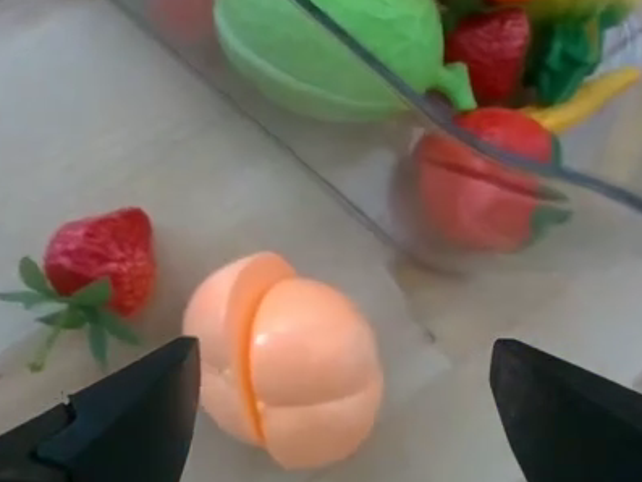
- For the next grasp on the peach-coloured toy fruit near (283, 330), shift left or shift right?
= left
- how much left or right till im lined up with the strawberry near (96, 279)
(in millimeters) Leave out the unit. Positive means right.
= -66
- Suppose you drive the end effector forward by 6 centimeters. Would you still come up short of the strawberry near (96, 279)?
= no
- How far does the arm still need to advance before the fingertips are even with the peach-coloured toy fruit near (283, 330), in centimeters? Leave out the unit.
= 2.6
